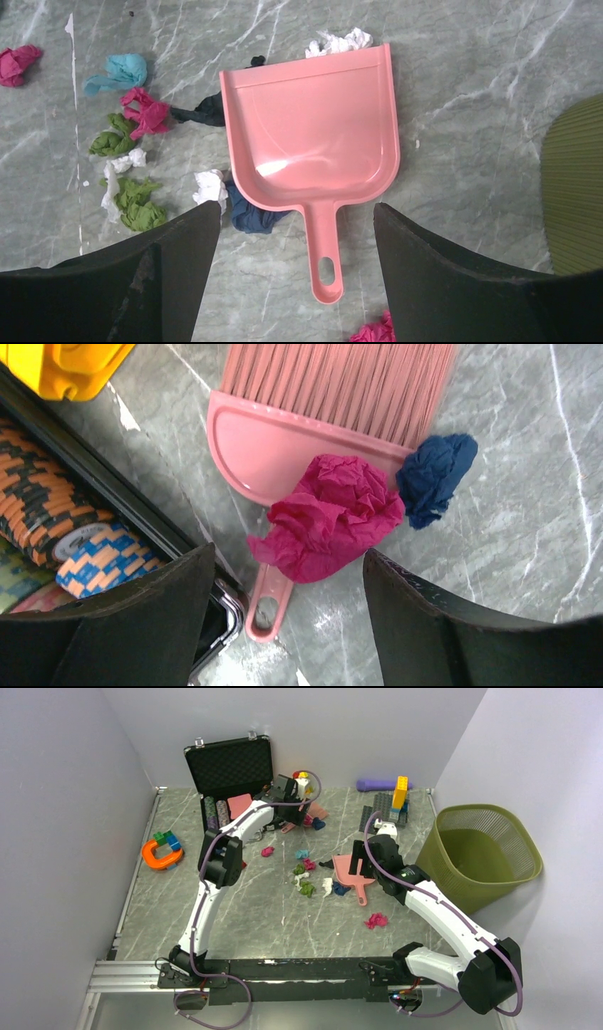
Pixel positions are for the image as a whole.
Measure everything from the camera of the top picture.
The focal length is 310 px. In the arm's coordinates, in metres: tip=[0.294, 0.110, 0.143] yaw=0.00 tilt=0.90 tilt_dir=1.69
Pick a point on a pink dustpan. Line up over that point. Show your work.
Pink dustpan: pixel (313, 128)
Spot straight below the gripper: (321, 194)
Offset right in the picture ≈ -0.009 m
Offset up in the picture ≈ 0.057 m
Picture right, in the arm's axes = (cos(yaw), sin(yaw)) = (cos(0.00), sin(0.00)) = (1.000, 0.000)
Picture up, in the arm's axes = (-sin(yaw), cos(yaw)) = (0.000, 1.000)
Move = offset right * picture right + offset up * picture up = -0.009 * (1.000, 0.000) + 0.057 * (0.000, 1.000) = (-0.009, 0.057) m
New position = tip + move = (0.294, 0.110) + (-0.009, 0.057) = (0.285, 0.167) m
Distance to move = sqrt((-0.009)^2 + 0.057^2) = 0.058 m
Lined up before the move (within 0.02 m)? 0.058 >= 0.02, so no
